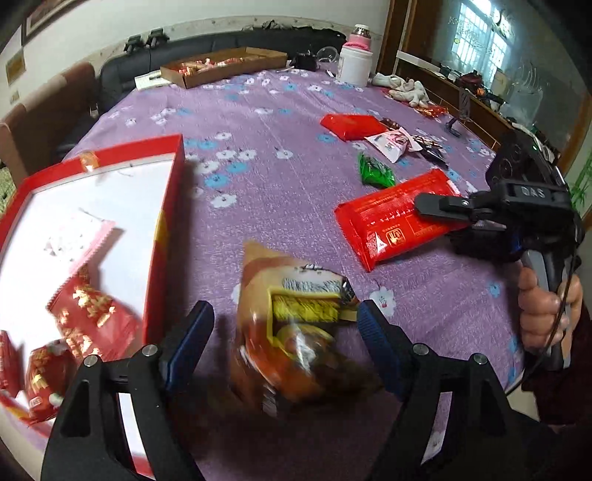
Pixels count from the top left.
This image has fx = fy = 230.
Along the viewing direction, how far away is the flat glossy red pack seen at [398, 218] in centimetres? Just the number.
Answer: 16.1
Along the viewing direction, how far away is the purple floral tablecloth seen at [258, 129] in centimetres? Just the number.
Answer: 26.4
Along the viewing direction, how far away is the point at [144, 83] in centimetres? Just the number.
Answer: 41.1
Along the viewing direction, how far away is the blurred orange-brown plastic snack bag seen at [296, 329] in centimetres? Just the number.
Answer: 9.6
Along the viewing direction, how far away is the point at [112, 275] in centimetres? Just the number.
Answer: 12.6
Along the viewing direction, how far away is the point at [131, 121] in centimetres? Just the number.
Answer: 27.8
I need to know which of the point at [230, 159] and the point at [480, 232] is farther from the camera.
Answer: point at [230, 159]
Please report the distance between the lens and the point at [286, 196]. Report lengths in centimetres. Just the number.
Answer: 19.5
